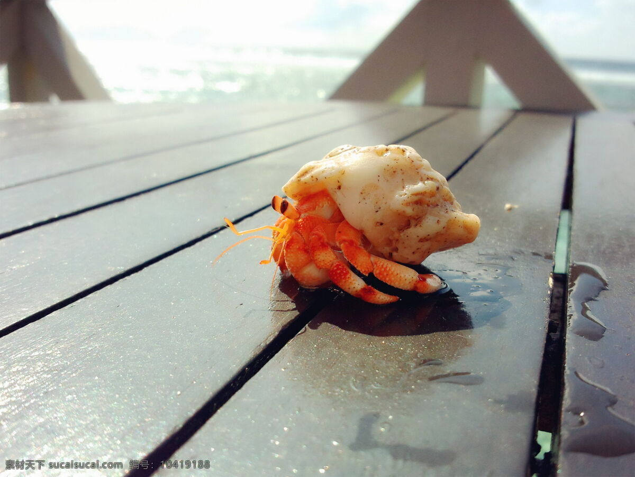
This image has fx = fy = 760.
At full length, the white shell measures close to 4.1 cm.
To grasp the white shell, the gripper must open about 2.4 cm.
